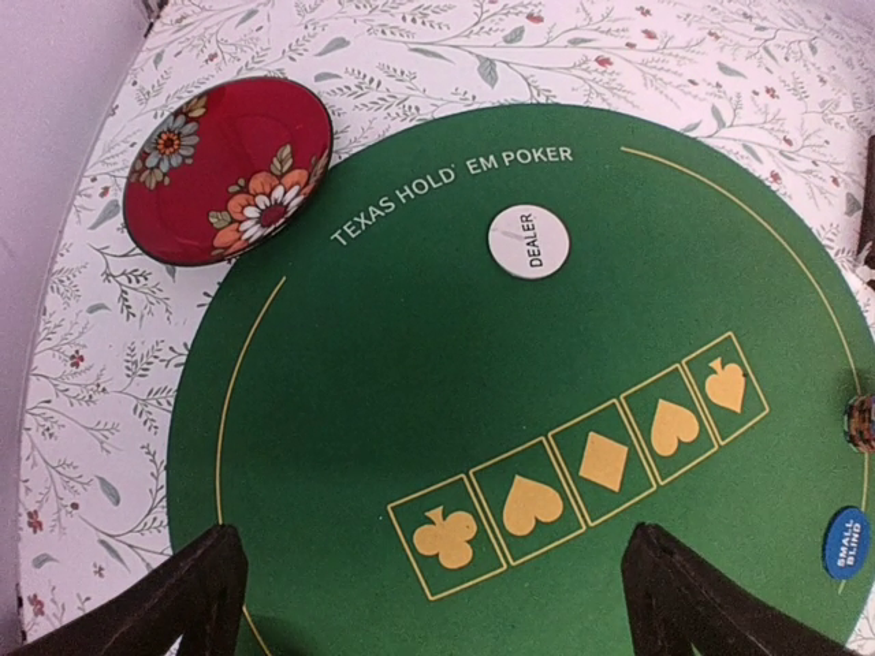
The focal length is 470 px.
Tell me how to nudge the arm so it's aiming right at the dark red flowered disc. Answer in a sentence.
Centering the claw on the dark red flowered disc means moving it 5.6 inches left and 2.3 inches up.
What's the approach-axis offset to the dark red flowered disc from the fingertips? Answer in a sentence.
Ignoring sideways offset, the dark red flowered disc is ahead of the fingertips along the gripper's axis by 9.4 inches.
